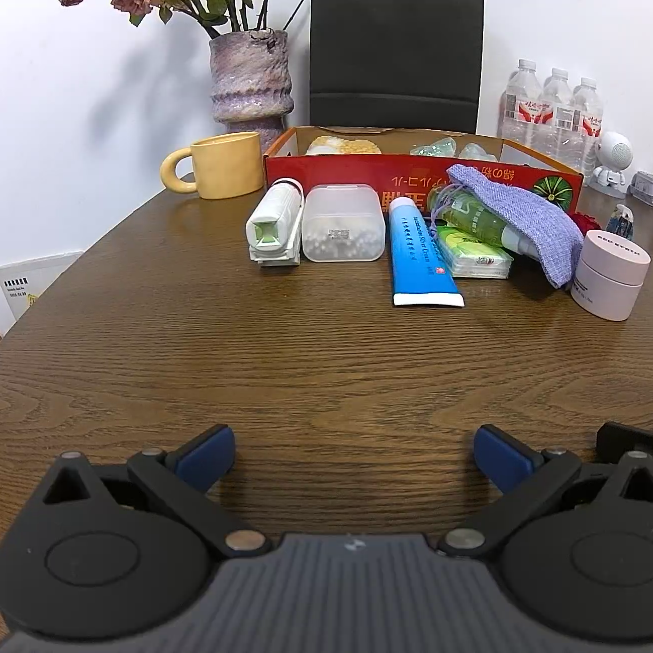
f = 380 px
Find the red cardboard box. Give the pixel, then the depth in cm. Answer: column 411, row 173, 32 cm
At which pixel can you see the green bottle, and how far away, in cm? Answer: column 476, row 220, 27 cm
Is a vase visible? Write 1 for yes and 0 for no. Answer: 1
